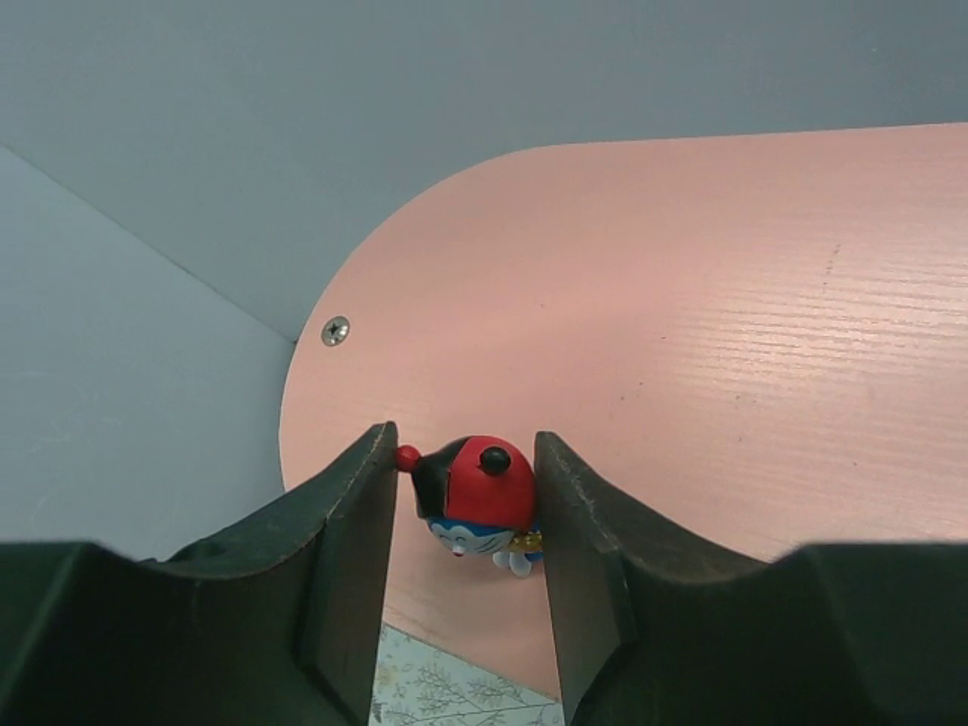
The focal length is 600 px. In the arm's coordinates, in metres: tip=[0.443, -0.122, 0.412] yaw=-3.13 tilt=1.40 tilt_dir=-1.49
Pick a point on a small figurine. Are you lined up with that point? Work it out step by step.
Small figurine: at (475, 490)
Where the gripper would land if it went straight down: (466, 440)
Gap right in the image ≈ 0.007 m
Gap up in the image ≈ -0.016 m
Image right, in the arm's axes = (cos(yaw), sin(yaw)) = (cos(-3.13), sin(-3.13)) = (-1.000, -0.012)
Image up, in the arm's axes = (-sin(yaw), cos(yaw)) = (0.012, -1.000)
Move = gap right × image right + gap up × image up = 0.007 × (-1.000, -0.012) + (-0.016) × (0.012, -1.000) = (-0.007, 0.016) m
New position = tip + move = (0.443, -0.122) + (-0.007, 0.016) = (0.436, -0.106) m
Length of the move = √((-0.007)² + 0.016²) = 0.017 m
Lined up (within 0.02 m)? 0.017 < 0.02, so yes
